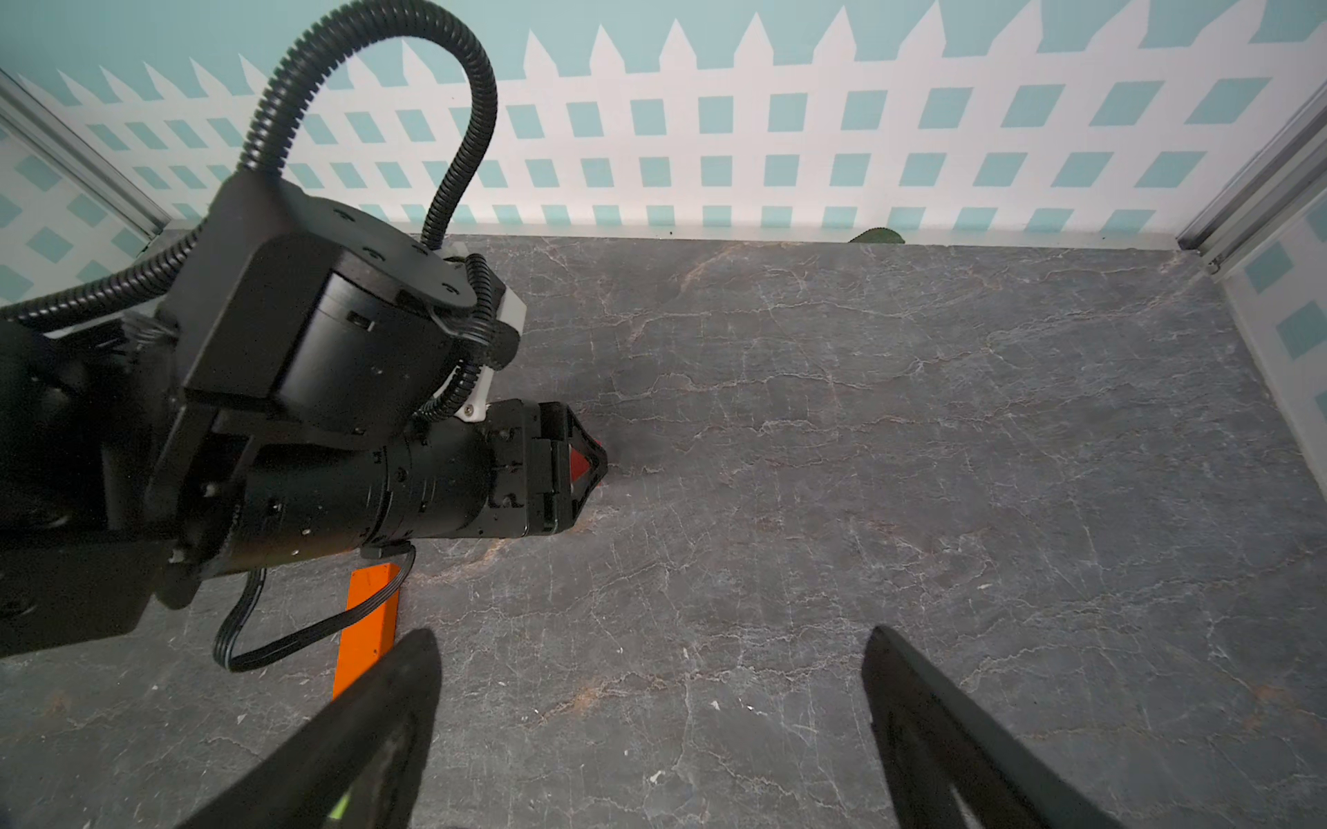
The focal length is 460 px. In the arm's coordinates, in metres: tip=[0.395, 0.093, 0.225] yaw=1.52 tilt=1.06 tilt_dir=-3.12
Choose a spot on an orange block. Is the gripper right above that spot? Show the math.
Orange block: pixel (370, 637)
Where the gripper would land: (702, 714)
Gap right in the picture ≈ -0.214 m
Gap up in the picture ≈ 0.038 m
Picture right, in the arm's axes = (cos(yaw), sin(yaw)) = (cos(1.52), sin(1.52)) = (0.051, 0.999)
Picture up, in the arm's axes = (-sin(yaw), cos(yaw)) = (-0.999, 0.051)
Move = gap right × picture right + gap up × picture up = -0.214 × (0.051, 0.999) + 0.038 × (-0.999, 0.051) = (-0.049, -0.212) m
New position = tip + move = (0.395, 0.093) + (-0.049, -0.212) = (0.346, -0.119) m
Distance to move = √((-0.049)² + (-0.212)²) = 0.218 m
Lined up (within 0.02 m)? 0.218 ≥ 0.02, so no
